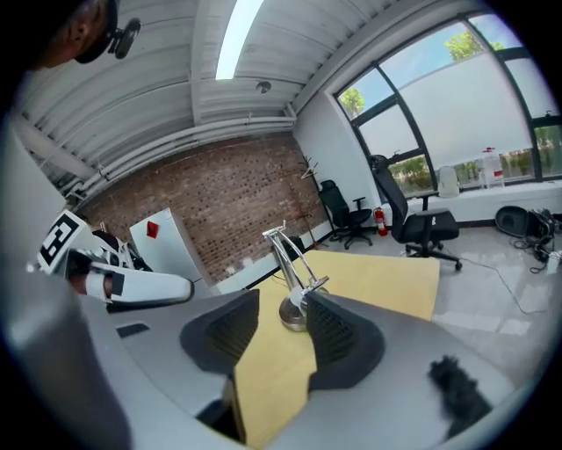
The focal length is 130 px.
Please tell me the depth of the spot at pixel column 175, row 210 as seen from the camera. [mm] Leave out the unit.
1670

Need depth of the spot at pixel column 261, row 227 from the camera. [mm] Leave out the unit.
2255

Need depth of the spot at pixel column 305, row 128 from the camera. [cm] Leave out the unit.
241.3

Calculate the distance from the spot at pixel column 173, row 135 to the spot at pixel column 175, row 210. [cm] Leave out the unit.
108.6

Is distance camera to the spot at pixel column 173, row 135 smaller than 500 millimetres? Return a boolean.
False

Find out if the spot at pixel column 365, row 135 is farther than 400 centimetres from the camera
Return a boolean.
False

